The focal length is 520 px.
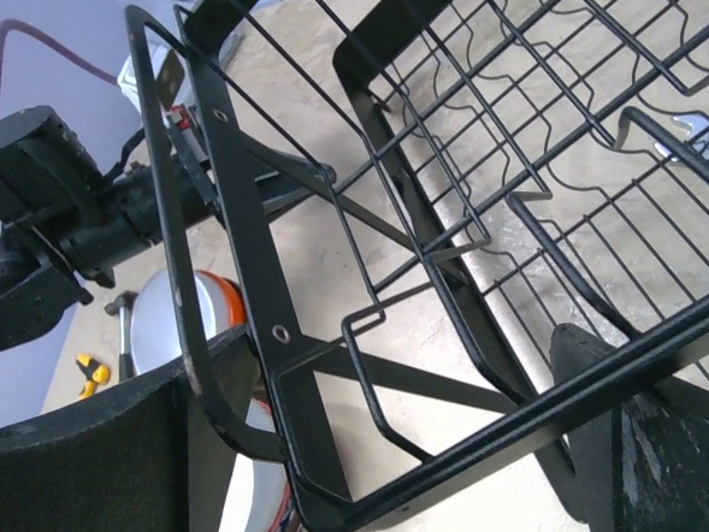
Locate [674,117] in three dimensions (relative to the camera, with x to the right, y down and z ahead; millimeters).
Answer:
(209, -98, 322)

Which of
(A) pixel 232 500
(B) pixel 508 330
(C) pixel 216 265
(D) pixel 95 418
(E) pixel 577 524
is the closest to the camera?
(D) pixel 95 418

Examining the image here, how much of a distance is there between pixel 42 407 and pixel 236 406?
0.786 meters

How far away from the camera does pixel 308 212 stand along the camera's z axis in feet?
1.734

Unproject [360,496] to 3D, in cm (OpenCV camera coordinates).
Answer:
(0.5, 17.5, 39.3)

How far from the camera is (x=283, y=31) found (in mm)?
661

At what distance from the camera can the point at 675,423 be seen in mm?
75

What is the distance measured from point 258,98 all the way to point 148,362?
35.1cm

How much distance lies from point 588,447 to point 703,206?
0.829 ft

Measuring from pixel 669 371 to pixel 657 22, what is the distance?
0.361 m

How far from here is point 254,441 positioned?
11.9 centimetres

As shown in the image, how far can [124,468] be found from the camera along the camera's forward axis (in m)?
0.082

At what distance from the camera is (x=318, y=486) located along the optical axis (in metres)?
0.119

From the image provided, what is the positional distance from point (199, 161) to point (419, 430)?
242 mm

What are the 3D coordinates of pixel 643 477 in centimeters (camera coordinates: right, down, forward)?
(5.1, 3.7, 8.5)

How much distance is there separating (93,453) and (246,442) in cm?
4.6

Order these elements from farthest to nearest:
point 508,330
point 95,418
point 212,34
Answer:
point 508,330 > point 212,34 > point 95,418

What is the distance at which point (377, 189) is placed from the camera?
0.477 m

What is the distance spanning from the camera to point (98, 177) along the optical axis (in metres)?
0.388

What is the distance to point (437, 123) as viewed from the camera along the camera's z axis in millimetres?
456

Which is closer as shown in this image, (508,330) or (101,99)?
(508,330)

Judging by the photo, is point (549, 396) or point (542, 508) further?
point (542, 508)

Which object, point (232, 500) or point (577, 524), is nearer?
point (577, 524)
